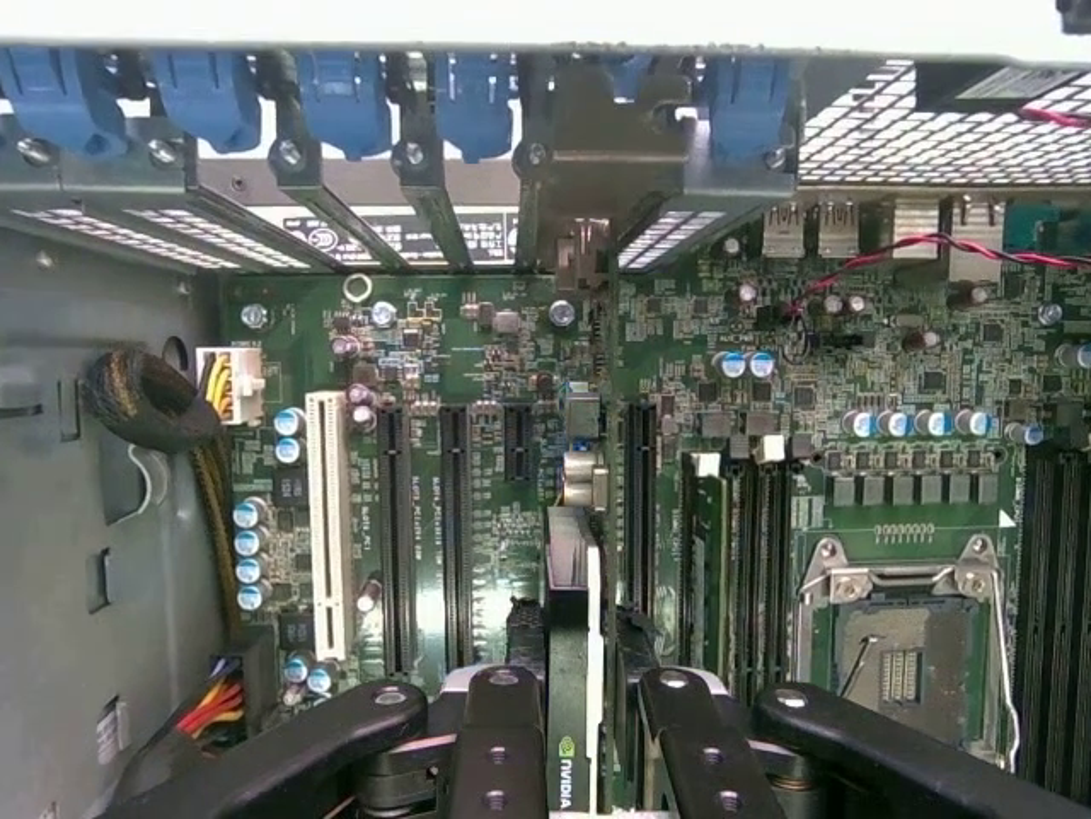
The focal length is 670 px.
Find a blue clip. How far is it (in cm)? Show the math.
Location: (343, 94)
Edge pixels: (305, 110), (386, 98)
Size in the image = √((386 - 305)² + (110 - 98)²) = 82 px
True size ≈ 1.2 cm
Depth = focal length · true size / size in the image = 670 · 1.2 / 82 = 9.8 cm
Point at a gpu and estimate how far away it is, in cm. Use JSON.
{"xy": [577, 685], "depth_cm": 13.1}
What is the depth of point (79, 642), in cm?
15.5
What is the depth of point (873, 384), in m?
0.230
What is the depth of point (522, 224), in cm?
15.1
